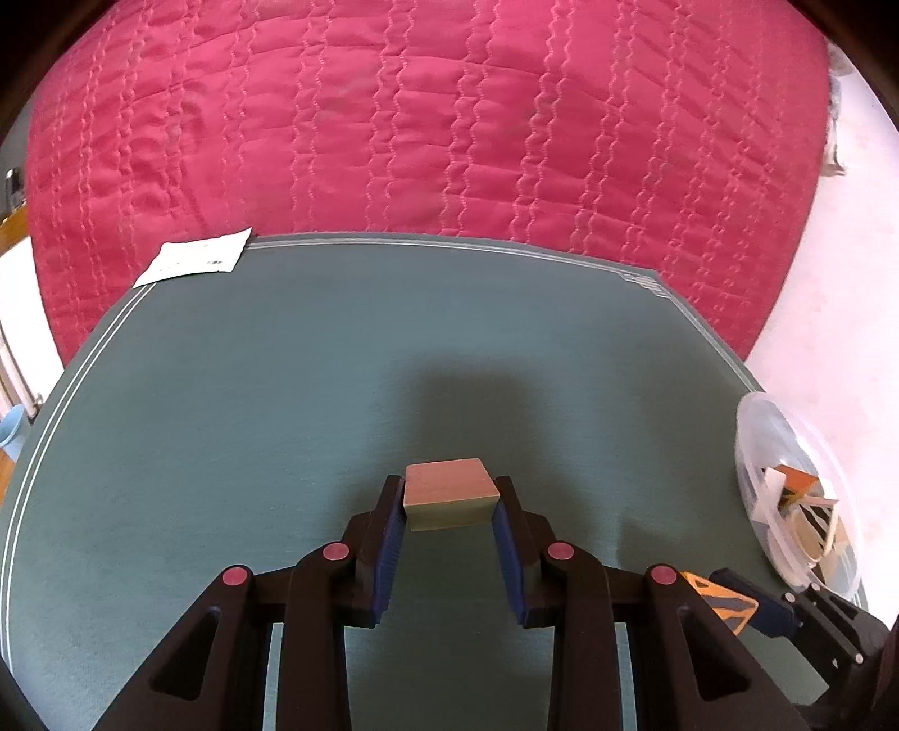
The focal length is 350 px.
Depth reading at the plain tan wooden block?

10.9 centimeters

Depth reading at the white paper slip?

30.6 centimeters

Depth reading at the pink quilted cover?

33.4 centimeters

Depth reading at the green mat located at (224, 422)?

17.8 centimeters

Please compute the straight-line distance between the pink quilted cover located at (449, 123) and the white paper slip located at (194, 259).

35.3 centimeters

